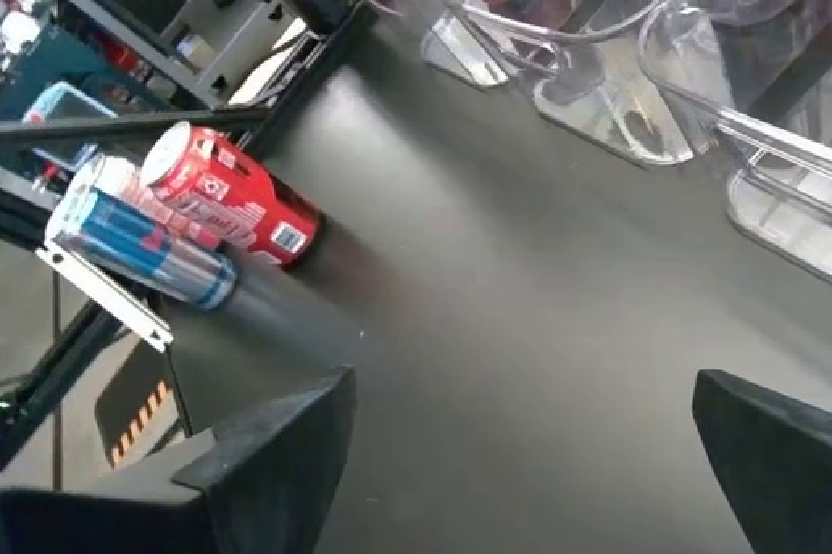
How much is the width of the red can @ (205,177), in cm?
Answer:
6.2
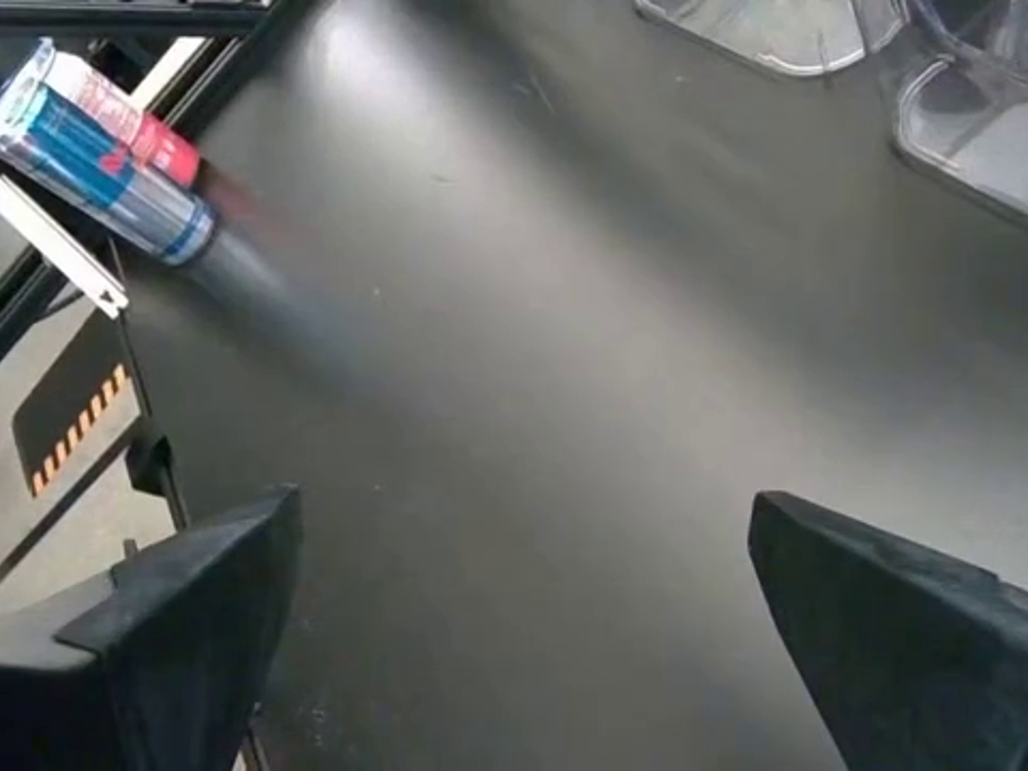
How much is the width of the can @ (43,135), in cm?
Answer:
5.0
